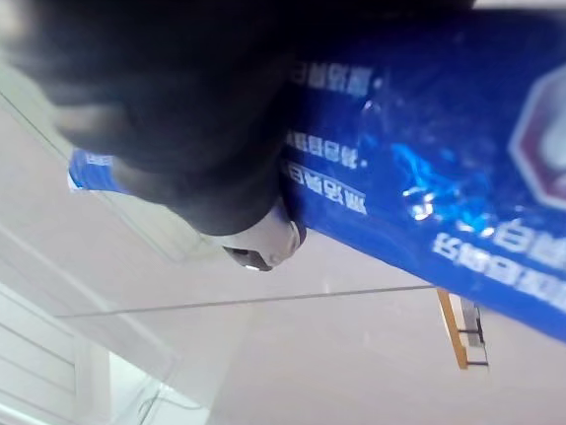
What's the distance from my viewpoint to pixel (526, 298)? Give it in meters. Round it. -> 0.06
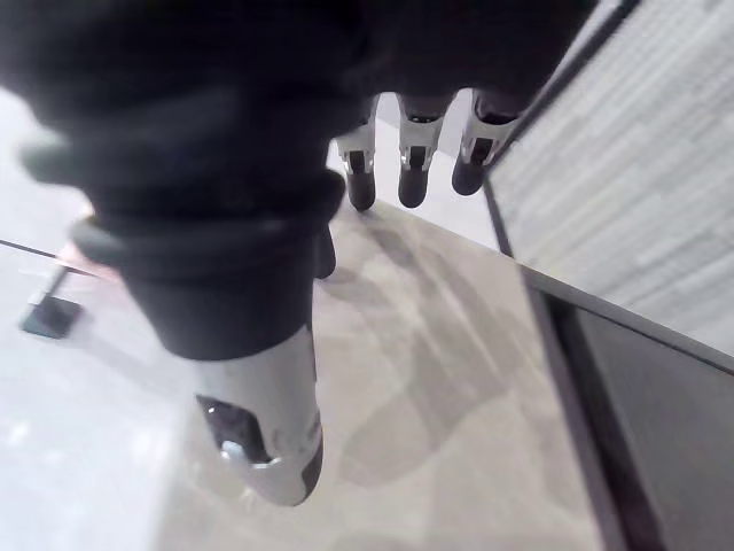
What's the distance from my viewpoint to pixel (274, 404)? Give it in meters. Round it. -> 0.07
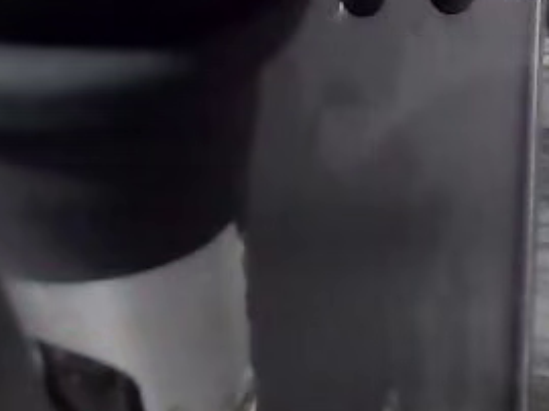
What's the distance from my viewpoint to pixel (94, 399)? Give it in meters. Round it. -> 0.08
